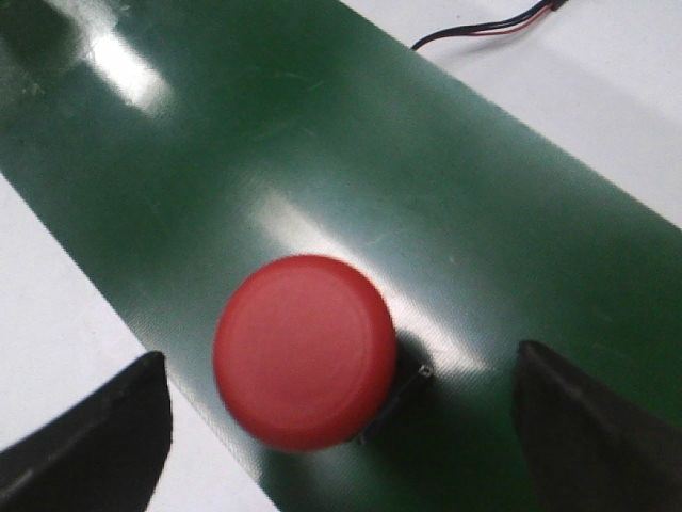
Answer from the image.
wrist image vertical delta from the gripper axis to the red button: 21 mm up
